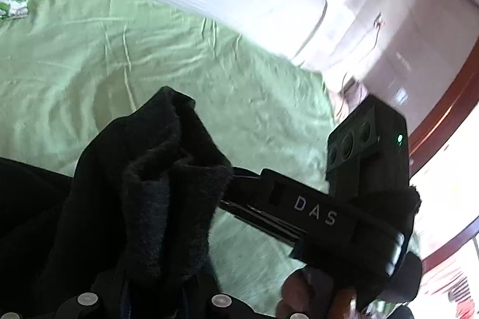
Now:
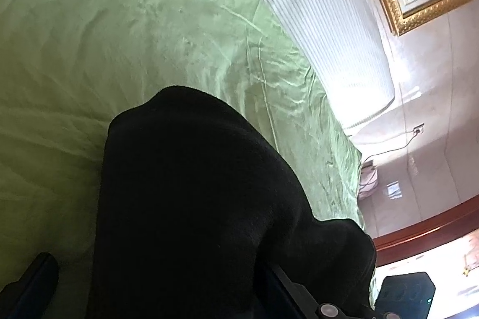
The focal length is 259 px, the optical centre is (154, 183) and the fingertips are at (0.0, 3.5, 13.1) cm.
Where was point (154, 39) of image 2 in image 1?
out of view
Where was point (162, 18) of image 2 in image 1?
out of view
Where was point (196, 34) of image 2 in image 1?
[24, 69]
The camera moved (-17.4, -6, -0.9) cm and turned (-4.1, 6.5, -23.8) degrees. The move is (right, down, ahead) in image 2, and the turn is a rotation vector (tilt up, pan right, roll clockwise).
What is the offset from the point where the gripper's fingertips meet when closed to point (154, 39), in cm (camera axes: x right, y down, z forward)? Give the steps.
Same point in image 1: out of view, so can't triangulate
Depth by eye ≈ 20.9 cm
Right of the camera ≈ 0.0 cm
Down from the camera ≈ -13.2 cm
From the fingertips = (right, down, depth) - fingertips = (0.0, -13.2, 20.9) - (0.0, 3.5, 13.1) = (0.0, -16.7, 7.8) cm
Would the fingertips close on that exact spot? no
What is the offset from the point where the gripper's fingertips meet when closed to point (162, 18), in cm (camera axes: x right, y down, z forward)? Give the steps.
Same point in image 1: out of view, so can't triangulate
Depth by eye ≈ 23.0 cm
Right of the camera ≈ 0.8 cm
Down from the camera ≈ -17.3 cm
From the fingertips = (right, down, depth) - fingertips = (0.8, -17.3, 23.0) - (0.0, 3.5, 13.1) = (0.8, -20.8, 9.9) cm
Would the fingertips close on that exact spot? no
